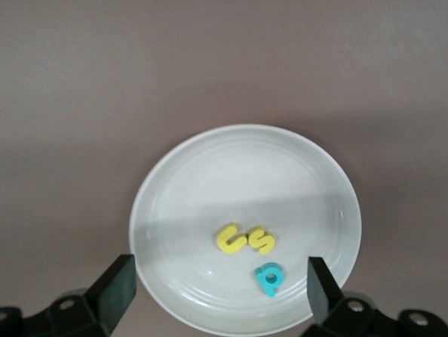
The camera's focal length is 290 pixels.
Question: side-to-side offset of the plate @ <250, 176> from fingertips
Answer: Right: 18 millimetres

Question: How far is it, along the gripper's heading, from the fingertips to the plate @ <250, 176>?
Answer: 98 millimetres

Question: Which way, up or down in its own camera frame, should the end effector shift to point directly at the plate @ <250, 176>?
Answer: Up

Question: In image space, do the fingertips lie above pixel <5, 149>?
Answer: No

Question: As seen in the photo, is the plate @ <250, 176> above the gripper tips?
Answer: Yes

